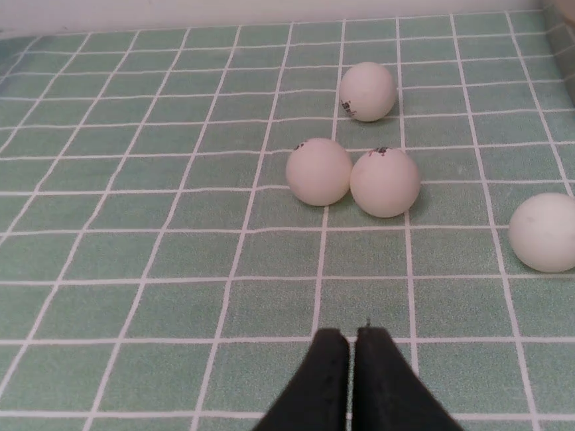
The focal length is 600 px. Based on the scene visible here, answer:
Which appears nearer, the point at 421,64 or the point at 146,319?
the point at 146,319

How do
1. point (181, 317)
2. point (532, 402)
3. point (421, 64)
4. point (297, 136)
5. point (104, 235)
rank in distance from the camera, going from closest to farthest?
point (532, 402) < point (181, 317) < point (104, 235) < point (297, 136) < point (421, 64)

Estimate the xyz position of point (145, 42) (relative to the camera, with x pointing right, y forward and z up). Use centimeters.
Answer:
(-11.7, 51.2, 14.3)

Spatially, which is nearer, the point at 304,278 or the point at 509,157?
the point at 304,278

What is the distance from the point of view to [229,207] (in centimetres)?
35.1

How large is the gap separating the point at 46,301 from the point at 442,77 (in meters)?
0.294

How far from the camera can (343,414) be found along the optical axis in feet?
0.284

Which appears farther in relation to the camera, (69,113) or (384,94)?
(69,113)

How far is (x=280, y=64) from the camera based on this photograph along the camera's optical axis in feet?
1.527

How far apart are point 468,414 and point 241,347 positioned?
0.344 feet

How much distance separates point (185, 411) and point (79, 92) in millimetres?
290

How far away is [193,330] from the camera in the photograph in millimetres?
291

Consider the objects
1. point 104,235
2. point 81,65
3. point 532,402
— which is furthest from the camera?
point 81,65

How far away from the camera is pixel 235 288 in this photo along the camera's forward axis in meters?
0.306

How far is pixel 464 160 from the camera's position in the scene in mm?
357

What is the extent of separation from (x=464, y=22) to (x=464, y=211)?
22.1 centimetres

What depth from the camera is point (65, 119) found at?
438 mm

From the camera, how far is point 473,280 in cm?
28.9

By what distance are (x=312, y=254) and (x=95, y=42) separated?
1.036 ft

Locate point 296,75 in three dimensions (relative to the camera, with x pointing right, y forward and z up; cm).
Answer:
(0.7, 45.0, 10.4)

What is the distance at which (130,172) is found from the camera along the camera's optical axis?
15.21 inches

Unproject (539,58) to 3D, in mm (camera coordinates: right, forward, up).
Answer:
(184, 427, 115)

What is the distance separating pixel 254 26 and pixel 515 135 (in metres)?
0.252
